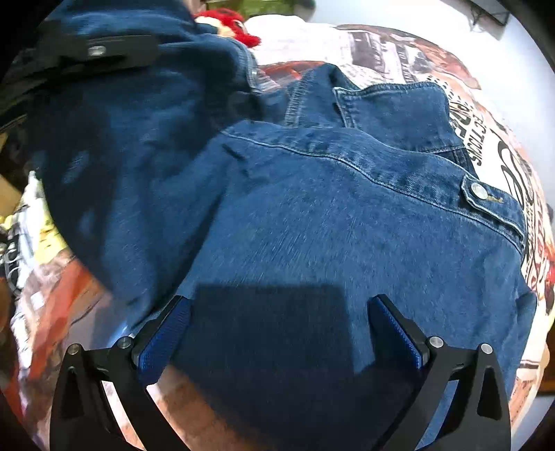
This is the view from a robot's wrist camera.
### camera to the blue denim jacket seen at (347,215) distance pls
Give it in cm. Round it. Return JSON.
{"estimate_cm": 13}

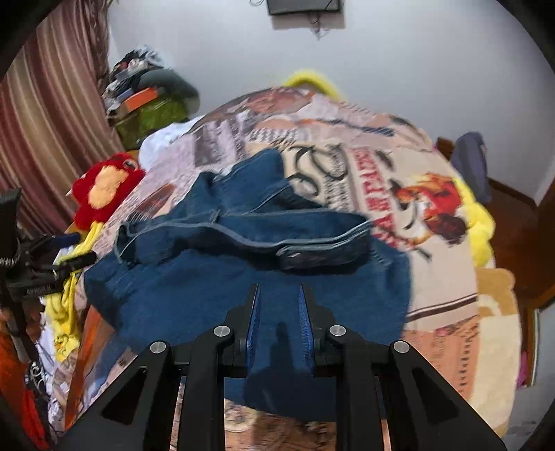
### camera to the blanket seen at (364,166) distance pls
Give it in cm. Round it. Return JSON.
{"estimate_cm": 31}

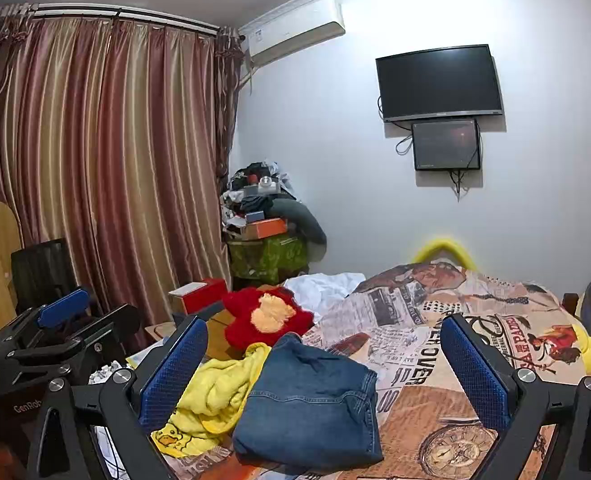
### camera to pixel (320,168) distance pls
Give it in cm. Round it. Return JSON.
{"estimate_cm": 197}

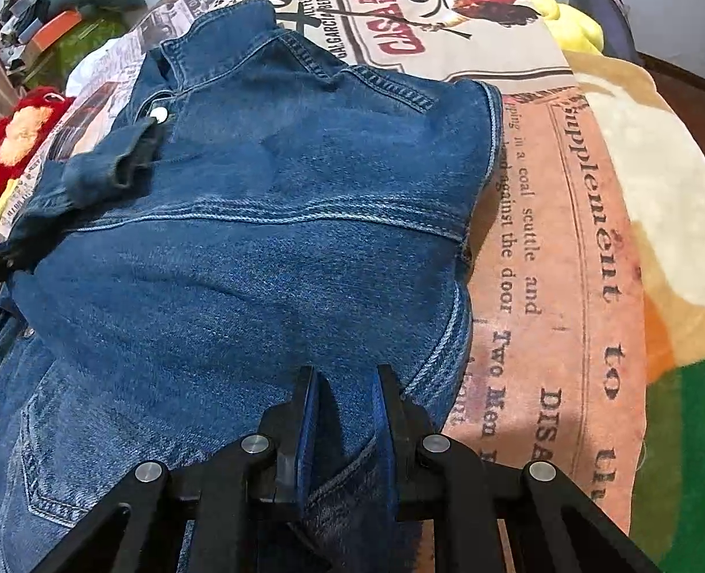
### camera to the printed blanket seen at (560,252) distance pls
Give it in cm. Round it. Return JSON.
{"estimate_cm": 15}

